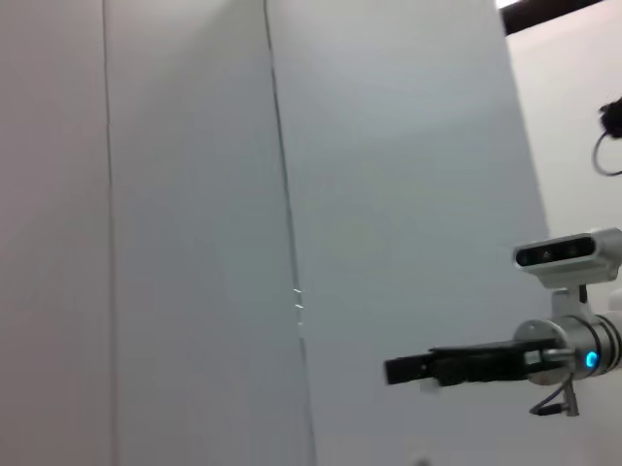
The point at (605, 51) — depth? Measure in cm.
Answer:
around 237.8 cm
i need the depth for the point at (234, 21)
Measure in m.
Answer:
around 1.093 m
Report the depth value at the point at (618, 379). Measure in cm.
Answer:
around 219.4 cm
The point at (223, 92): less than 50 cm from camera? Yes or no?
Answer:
no
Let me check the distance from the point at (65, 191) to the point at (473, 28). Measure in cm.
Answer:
around 70.4 cm
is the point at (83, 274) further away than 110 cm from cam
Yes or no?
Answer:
no
